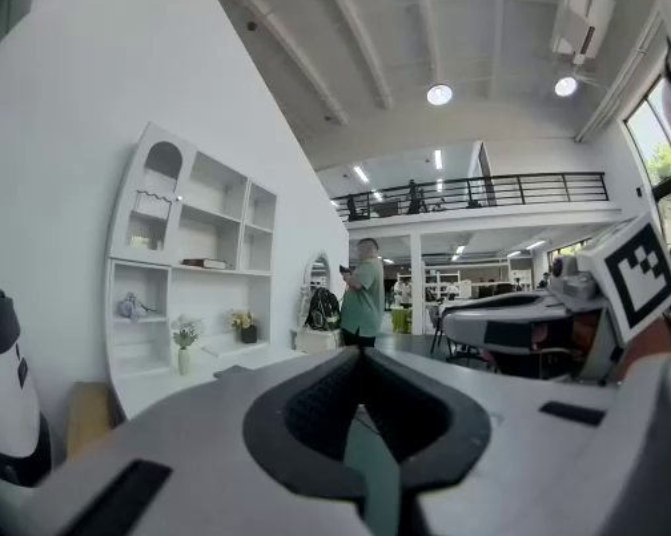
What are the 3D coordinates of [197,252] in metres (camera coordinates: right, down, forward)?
(-0.918, -0.090, 1.224)

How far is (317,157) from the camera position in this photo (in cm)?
578.4

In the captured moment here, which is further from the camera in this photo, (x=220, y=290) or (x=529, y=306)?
(x=220, y=290)

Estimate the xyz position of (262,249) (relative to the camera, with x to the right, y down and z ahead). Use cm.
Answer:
(-56.8, -14.0, 154.3)

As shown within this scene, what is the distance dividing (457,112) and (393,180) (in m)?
2.83

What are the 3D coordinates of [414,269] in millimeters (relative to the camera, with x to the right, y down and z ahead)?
(1921, 53, 4654)

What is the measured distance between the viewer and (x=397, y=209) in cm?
499.7

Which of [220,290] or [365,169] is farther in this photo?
[365,169]

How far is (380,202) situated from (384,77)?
11.182ft

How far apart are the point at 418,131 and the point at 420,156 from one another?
0.84 metres

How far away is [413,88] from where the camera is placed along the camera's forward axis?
3923 millimetres

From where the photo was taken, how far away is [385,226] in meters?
4.94

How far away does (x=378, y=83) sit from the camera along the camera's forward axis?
3.86 meters

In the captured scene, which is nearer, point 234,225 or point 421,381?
point 421,381

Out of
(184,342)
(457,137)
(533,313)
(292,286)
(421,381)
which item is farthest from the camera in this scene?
(457,137)

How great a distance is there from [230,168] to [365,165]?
570.8 cm

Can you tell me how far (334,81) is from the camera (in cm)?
405.9

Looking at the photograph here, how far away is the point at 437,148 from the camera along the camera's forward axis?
4.56 metres

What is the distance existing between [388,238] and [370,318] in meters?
3.77

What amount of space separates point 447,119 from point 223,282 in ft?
20.95

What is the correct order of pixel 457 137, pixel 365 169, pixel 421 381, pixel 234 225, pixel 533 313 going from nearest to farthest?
pixel 421 381 < pixel 533 313 < pixel 234 225 < pixel 457 137 < pixel 365 169

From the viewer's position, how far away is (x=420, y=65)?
320.1cm

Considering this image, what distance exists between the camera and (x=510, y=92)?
2964 mm
